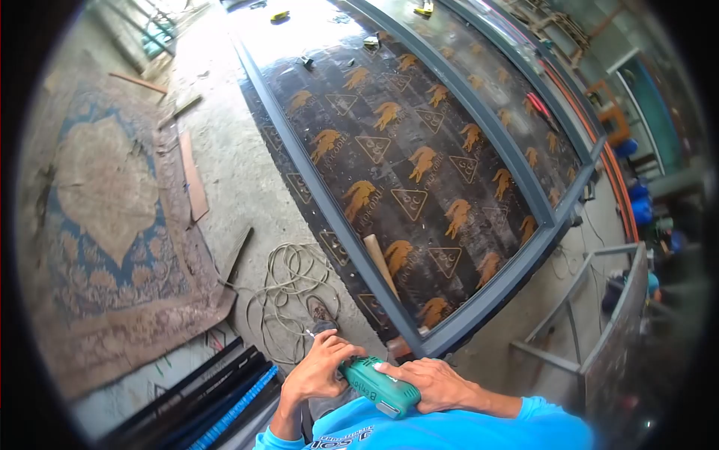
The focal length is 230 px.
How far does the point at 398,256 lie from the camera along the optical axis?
1.728 feet

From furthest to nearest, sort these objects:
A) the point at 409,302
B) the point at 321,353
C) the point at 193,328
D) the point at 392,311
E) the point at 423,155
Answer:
the point at 193,328 > the point at 423,155 > the point at 409,302 > the point at 392,311 > the point at 321,353

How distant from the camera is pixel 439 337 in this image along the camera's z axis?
0.431m

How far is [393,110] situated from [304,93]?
25.8 centimetres

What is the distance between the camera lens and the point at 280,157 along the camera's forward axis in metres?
0.536

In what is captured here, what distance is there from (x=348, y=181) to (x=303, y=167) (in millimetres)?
134

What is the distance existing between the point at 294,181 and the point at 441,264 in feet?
1.336

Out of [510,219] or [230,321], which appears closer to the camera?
[510,219]

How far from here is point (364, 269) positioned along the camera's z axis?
42.2 centimetres

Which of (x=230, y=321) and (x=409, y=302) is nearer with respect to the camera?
(x=409, y=302)

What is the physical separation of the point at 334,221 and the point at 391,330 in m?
0.297

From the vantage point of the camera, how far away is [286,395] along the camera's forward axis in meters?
0.264

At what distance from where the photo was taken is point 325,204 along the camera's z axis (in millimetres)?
439

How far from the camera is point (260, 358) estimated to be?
1119 millimetres

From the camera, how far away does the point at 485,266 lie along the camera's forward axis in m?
0.542

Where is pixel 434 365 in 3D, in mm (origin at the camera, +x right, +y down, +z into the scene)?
(110, 235, 312)

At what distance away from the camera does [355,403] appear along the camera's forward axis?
0.415 metres

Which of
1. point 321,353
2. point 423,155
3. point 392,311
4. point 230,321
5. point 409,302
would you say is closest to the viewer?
point 321,353

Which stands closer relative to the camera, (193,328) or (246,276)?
(193,328)

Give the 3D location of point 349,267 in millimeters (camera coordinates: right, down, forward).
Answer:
(-40, 105, 514)

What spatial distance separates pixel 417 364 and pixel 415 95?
0.675 meters

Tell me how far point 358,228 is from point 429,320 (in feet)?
0.934

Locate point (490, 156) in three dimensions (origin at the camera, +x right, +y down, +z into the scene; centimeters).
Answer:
(36.7, -19.4, 59.3)
